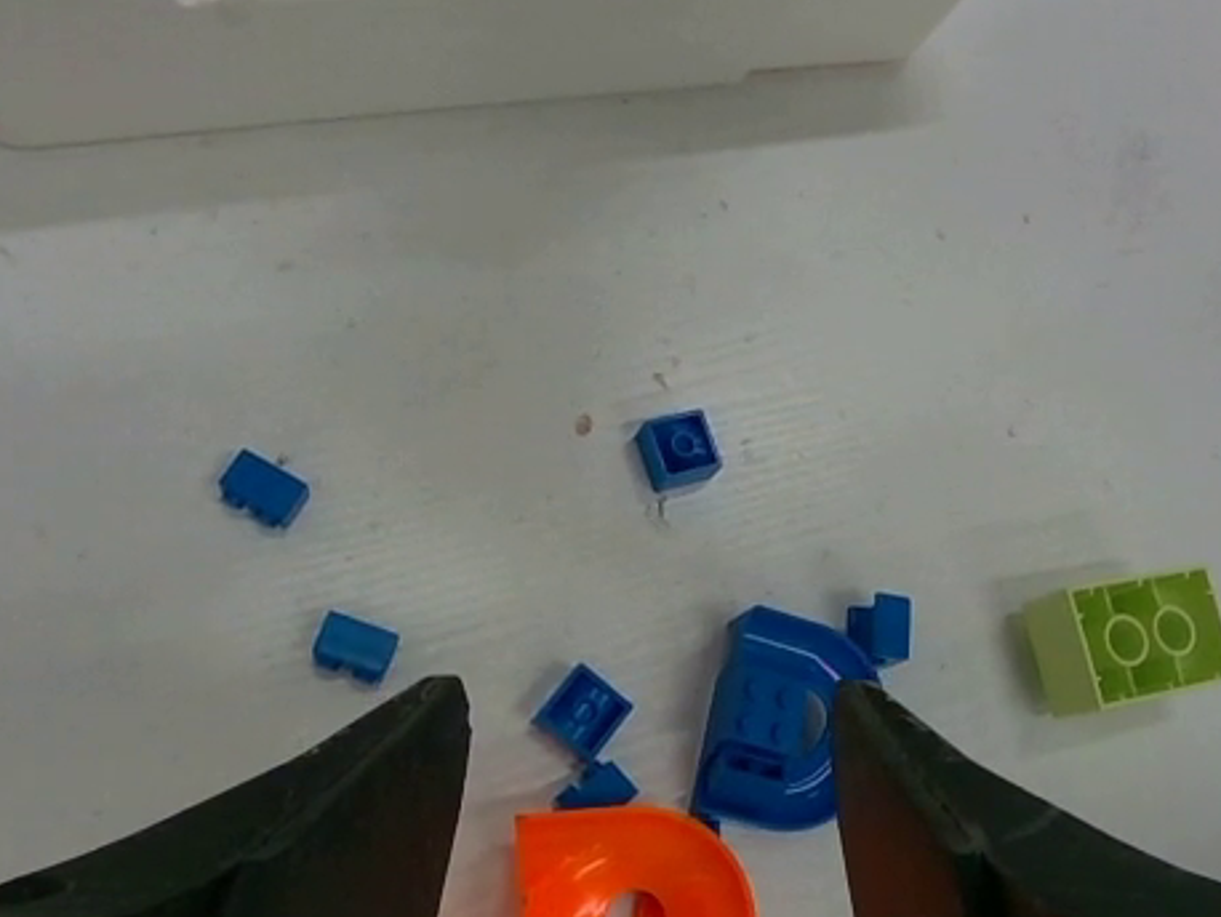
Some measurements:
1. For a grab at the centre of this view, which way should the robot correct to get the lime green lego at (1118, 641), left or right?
right
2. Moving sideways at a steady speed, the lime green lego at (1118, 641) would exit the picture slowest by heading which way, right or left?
left
